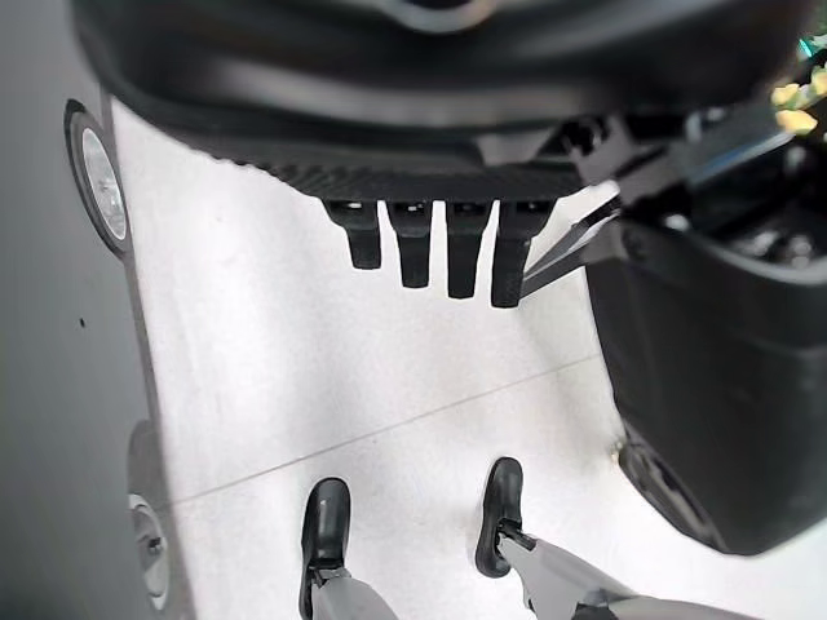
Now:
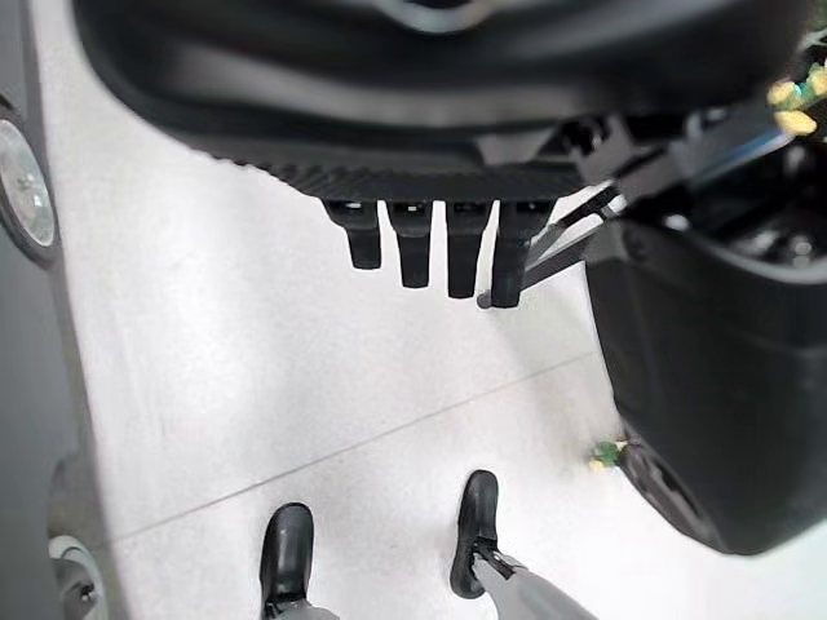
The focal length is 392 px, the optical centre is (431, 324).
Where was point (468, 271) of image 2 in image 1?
on the gripper
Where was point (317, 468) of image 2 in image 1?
[353, 447]
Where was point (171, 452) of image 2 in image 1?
[224, 427]
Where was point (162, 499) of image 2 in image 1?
[216, 468]
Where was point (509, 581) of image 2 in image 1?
[533, 552]
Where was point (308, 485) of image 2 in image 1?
[345, 461]
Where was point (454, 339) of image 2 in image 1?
[480, 331]
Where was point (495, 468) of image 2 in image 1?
[519, 456]
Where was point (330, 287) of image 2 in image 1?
[365, 281]
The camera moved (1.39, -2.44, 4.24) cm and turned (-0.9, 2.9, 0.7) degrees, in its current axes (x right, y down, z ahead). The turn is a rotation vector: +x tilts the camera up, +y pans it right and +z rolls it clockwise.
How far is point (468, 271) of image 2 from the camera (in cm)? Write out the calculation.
Match in image 1: it moves with the camera, so can't triangulate
Depth by eye ≈ 17.0 cm
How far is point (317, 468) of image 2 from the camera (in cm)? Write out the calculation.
Match in image 1: (353, 447)
Lens distortion: small
Corrected for the turn = (353, 447) rotated by (0.9, -2.9, -0.7) degrees = (334, 443)
Parallax in y = 443 - 468 = -25 px
Pixels from centre = 443 - 324 = 119 px
Depth = (focal length · move down - pixels from centre · move ahead) / parallax = (392 · (-2.44) - 119 · 4.24) / (-25) = (-956.48 - 504.56) / (-25) = -1461.04 / (-25) = 58.4 cm
